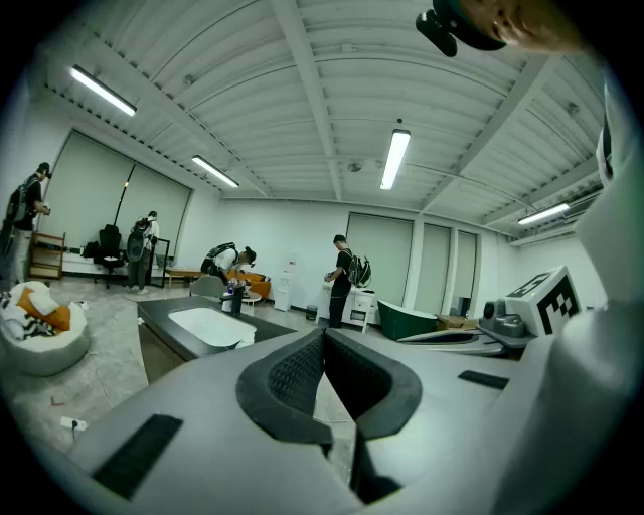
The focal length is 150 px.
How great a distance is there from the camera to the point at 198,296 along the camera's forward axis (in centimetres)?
94.9

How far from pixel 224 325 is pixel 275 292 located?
3098 mm

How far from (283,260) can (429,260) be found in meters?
3.678

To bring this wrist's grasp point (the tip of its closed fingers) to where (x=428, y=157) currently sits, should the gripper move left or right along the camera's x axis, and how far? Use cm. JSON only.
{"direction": "right", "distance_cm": 162.8}

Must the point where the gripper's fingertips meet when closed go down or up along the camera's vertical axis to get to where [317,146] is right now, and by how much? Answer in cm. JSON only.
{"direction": "up", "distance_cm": 183.4}

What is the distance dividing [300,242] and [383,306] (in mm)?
2433

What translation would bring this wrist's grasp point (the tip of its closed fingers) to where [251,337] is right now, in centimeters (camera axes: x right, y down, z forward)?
(-36.3, 35.4, 56.2)

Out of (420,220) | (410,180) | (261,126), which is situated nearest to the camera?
(261,126)

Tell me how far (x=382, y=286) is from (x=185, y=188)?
603.8 centimetres

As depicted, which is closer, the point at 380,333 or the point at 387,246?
the point at 380,333

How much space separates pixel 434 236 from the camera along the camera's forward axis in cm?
335.0

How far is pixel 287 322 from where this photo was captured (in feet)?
9.029

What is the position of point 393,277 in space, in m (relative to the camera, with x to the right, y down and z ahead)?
(1.733, 0.495, 3.448)

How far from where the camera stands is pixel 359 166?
1.975 meters

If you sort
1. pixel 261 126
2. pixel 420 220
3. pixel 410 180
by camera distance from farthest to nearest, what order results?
1. pixel 420 220
2. pixel 410 180
3. pixel 261 126

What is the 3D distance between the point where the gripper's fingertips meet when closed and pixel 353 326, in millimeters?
3240

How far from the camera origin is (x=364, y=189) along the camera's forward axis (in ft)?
10.755

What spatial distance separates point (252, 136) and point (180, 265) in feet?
13.122

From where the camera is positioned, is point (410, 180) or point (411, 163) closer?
point (411, 163)

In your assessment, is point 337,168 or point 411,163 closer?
point 411,163

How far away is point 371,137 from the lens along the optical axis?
5.790 ft

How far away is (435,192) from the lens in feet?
8.310

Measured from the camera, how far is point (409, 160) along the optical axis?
202.0 centimetres

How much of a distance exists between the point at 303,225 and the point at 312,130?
2.318 m

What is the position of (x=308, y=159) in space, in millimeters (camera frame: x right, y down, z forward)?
(-248, -1789, 2512)

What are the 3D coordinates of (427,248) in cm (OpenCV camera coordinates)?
(262.3, -19.2, 335.7)

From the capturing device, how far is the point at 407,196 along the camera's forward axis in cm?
316.0
